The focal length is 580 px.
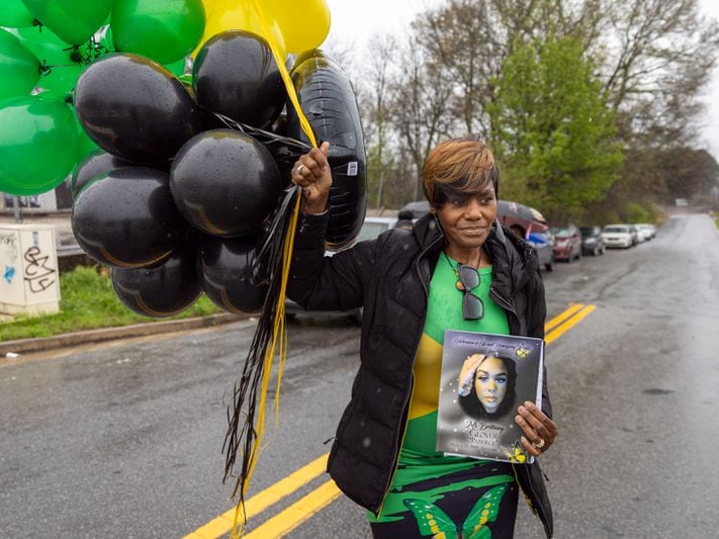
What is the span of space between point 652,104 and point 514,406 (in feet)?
113

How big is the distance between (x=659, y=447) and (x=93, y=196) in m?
4.36

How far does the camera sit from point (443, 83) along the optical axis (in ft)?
84.2

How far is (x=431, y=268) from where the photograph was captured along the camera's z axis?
1745 mm

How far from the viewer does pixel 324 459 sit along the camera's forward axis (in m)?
3.93

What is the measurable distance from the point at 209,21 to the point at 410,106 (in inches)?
1014

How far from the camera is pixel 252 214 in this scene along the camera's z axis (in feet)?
5.00

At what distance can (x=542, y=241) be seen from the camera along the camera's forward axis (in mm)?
15643

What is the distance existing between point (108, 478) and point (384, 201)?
17.1 metres

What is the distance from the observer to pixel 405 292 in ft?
5.48

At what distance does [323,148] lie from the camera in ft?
4.96

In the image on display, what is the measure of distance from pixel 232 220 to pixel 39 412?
4.22m

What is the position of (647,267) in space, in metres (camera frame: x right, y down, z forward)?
(10.23, -0.07, 20.52)

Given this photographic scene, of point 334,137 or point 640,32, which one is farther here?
point 640,32

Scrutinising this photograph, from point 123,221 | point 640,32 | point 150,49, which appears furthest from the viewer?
point 640,32

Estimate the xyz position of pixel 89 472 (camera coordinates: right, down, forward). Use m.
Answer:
(-1.72, 1.30, 3.66)

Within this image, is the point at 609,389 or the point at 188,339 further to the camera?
the point at 188,339

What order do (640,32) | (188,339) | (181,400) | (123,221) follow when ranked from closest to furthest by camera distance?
1. (123,221)
2. (181,400)
3. (188,339)
4. (640,32)

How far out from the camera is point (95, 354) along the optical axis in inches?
267

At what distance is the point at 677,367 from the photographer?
6.76 meters

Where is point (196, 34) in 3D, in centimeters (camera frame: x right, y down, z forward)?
(-54, -78, 190)

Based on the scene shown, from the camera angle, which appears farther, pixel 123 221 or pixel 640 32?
pixel 640 32

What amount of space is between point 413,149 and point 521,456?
25965 millimetres
